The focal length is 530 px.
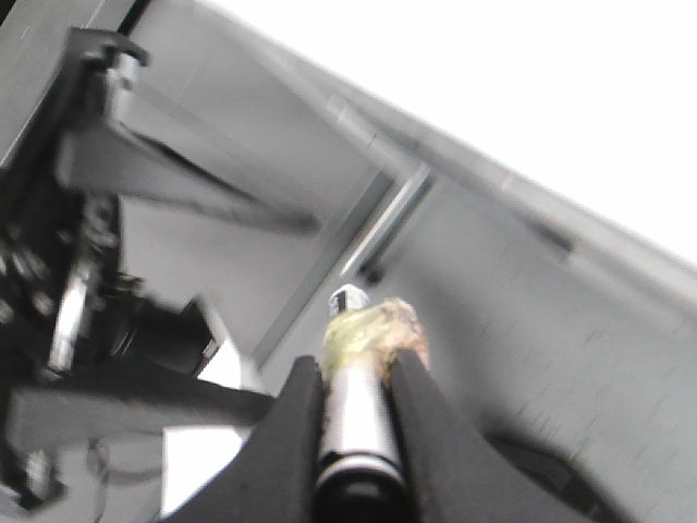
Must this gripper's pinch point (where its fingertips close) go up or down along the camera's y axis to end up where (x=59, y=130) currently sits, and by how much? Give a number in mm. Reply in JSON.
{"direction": "up", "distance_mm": 70}

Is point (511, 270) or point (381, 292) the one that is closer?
point (511, 270)

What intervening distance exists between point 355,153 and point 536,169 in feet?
3.364

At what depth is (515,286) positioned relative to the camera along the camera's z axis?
1.204 meters

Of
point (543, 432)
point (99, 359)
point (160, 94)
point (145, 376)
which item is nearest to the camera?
point (145, 376)

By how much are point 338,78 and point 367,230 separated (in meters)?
1.057

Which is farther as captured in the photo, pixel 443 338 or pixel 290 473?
pixel 443 338

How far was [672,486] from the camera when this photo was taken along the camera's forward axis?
2.959 ft

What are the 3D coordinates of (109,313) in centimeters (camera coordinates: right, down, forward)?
(-11.8, 3.1, 26.0)

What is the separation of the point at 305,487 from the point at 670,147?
19.7 cm

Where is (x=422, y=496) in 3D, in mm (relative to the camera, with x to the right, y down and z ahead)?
(9, 31, 67)

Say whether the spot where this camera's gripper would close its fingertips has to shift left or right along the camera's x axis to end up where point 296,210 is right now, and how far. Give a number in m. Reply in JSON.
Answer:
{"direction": "left", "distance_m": 0.021}

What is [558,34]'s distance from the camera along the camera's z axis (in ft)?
0.742

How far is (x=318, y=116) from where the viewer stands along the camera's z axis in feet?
3.805

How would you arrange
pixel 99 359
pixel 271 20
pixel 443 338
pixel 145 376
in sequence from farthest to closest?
pixel 443 338
pixel 271 20
pixel 99 359
pixel 145 376

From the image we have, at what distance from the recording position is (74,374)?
16.8 cm

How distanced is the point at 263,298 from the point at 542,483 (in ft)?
2.617

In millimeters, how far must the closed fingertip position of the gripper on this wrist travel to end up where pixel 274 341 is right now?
1493

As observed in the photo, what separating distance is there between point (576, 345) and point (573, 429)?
16.1cm

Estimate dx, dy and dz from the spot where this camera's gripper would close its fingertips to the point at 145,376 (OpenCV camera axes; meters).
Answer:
(-0.066, 0.008, 0.051)

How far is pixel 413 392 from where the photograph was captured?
93mm

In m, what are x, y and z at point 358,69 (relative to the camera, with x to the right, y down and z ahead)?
(0.004, -0.126, 0.372)

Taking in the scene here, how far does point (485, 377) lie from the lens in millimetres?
1182

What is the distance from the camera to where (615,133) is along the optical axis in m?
0.222

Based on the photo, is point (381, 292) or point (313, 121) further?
point (381, 292)

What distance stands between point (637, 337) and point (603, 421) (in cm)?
16.9

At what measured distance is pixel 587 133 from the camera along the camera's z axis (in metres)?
0.234
